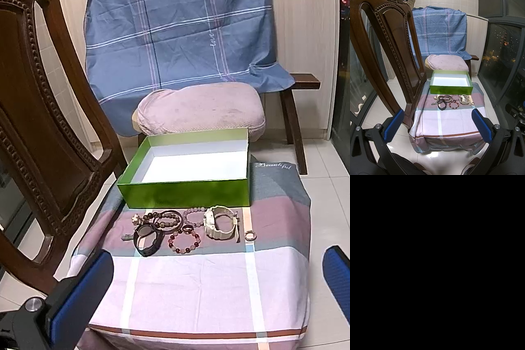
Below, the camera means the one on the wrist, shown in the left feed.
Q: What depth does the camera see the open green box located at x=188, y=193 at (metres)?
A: 0.499 metres
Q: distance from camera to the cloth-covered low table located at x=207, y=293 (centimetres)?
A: 36.4 centimetres
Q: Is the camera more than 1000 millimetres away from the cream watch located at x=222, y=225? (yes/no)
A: No
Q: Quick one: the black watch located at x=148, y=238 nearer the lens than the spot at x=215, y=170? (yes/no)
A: Yes
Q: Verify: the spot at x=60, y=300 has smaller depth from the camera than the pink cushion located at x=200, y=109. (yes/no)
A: Yes
